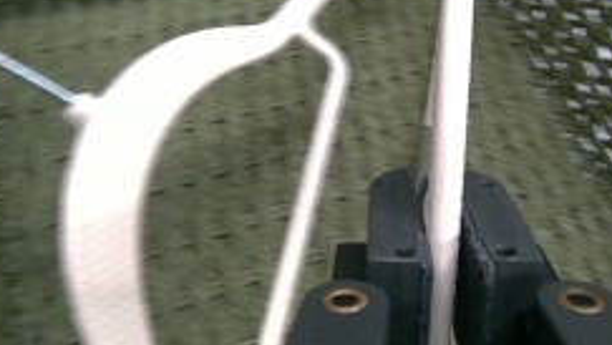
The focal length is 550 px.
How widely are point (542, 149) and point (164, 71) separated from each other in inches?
7.12

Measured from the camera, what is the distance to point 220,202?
234 millimetres

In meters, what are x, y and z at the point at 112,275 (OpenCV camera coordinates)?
(-0.050, 0.027, 0.151)

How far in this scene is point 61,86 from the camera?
252 millimetres

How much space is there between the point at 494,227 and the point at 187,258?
16.0 centimetres

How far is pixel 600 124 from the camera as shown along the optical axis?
9.26 inches

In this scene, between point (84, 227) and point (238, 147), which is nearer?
point (84, 227)

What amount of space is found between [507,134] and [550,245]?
58 mm

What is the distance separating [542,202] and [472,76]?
7.4cm

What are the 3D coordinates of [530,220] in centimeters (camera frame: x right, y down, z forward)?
(10.1, 2.2, 23.6)

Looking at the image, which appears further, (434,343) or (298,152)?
(298,152)

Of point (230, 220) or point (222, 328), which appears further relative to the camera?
point (230, 220)

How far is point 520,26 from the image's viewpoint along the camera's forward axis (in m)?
0.276

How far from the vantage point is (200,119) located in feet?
0.824

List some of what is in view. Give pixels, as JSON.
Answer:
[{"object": "white hanger", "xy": [112, 185]}]

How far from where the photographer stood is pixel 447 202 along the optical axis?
0.284ft

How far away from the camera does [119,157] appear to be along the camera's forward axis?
153 mm

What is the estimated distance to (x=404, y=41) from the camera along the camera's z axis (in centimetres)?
27.8
